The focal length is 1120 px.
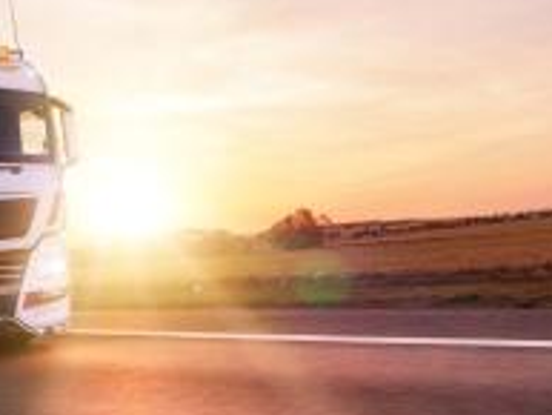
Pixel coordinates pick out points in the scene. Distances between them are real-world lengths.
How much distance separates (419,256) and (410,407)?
134 feet

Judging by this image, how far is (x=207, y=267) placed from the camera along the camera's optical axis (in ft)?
185

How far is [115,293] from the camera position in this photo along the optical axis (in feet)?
94.7

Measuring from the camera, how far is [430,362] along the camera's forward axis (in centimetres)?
857

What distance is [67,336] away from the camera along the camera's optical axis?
13.6 m

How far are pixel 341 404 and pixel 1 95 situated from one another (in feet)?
21.9

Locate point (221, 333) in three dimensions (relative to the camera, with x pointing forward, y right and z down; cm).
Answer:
(1262, -62, 142)

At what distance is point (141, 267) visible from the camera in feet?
171

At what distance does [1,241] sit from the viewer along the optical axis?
11.3 meters

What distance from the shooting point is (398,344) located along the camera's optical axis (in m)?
9.95

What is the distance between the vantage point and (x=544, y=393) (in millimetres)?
6674

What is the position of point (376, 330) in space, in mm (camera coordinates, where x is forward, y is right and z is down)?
(11708, 1036, 1281)

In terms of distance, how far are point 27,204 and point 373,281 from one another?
626 inches

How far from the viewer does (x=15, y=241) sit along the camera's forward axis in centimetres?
1139

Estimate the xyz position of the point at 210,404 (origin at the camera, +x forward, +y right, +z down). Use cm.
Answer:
(707, -42, 124)

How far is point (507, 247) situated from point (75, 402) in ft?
149
